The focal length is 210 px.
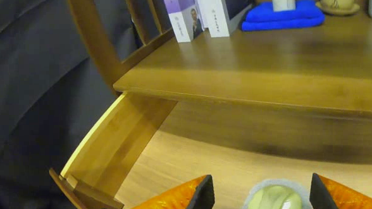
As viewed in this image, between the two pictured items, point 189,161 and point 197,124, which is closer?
point 189,161

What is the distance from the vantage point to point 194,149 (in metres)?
0.299

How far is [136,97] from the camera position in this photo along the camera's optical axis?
0.325m

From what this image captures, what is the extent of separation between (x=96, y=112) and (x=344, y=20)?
0.905 metres

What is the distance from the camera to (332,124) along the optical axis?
22.7cm

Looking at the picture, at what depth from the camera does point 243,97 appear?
0.598ft

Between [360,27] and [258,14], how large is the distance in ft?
0.554

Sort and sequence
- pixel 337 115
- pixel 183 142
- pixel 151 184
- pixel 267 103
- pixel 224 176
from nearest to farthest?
pixel 337 115 → pixel 267 103 → pixel 224 176 → pixel 151 184 → pixel 183 142

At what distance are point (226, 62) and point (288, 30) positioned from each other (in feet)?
0.396

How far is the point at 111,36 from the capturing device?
765 millimetres

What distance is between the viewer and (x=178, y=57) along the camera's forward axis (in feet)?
1.005

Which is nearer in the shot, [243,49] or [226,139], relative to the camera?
[243,49]

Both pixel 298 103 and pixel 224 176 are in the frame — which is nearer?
pixel 298 103

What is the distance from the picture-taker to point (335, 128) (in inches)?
8.65

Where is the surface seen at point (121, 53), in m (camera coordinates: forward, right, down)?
(0.807, -0.280, -0.224)

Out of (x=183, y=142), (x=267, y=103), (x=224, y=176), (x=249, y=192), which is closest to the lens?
(x=267, y=103)

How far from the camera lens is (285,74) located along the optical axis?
18.6 centimetres

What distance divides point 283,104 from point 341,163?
0.418 feet

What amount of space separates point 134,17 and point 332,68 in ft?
1.025

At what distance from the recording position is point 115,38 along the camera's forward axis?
77.3 cm

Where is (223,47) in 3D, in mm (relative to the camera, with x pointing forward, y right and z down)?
(281, 50, -92)

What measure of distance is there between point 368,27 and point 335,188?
29.0 centimetres

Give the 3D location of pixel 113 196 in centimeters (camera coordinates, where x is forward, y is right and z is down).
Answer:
(28.7, -13.2, 16.1)
